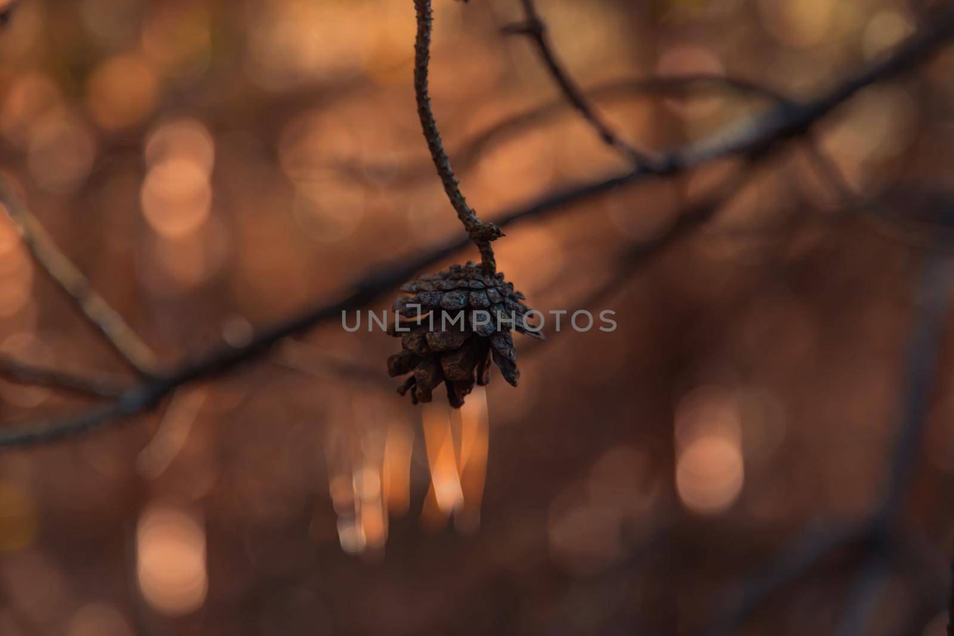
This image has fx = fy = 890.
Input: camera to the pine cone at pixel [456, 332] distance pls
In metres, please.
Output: Around 0.239 metres.
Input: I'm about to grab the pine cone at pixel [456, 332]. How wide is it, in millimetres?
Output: Around 42 millimetres.
